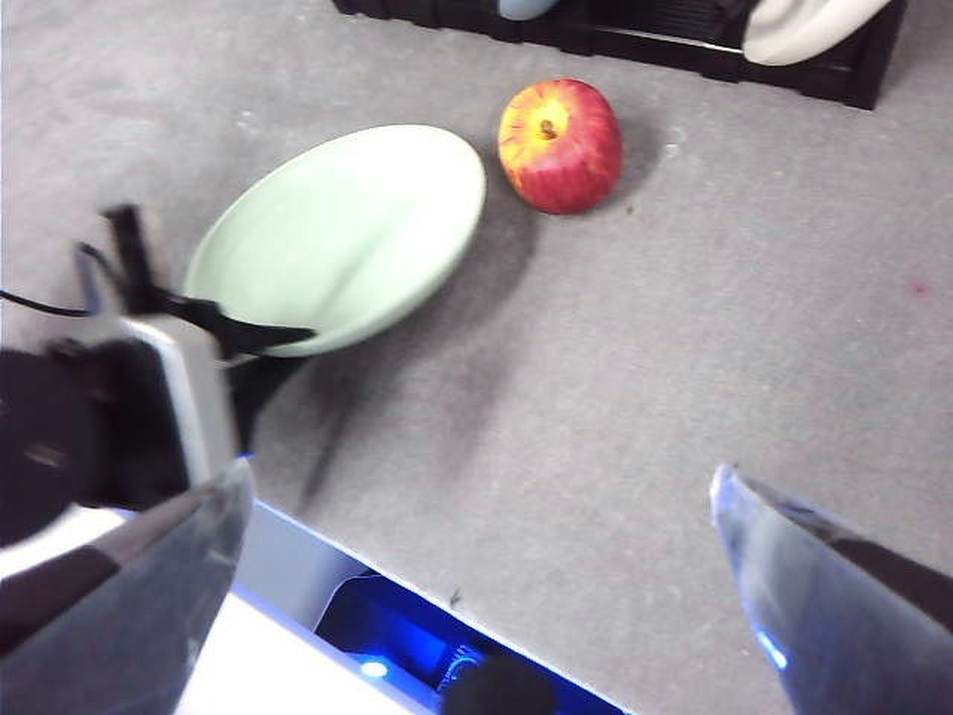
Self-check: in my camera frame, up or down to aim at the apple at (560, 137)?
up

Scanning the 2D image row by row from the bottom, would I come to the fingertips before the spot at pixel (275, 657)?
no

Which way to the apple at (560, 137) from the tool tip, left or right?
right

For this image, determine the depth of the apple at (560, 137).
37.0 cm

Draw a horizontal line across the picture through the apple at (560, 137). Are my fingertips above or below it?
below

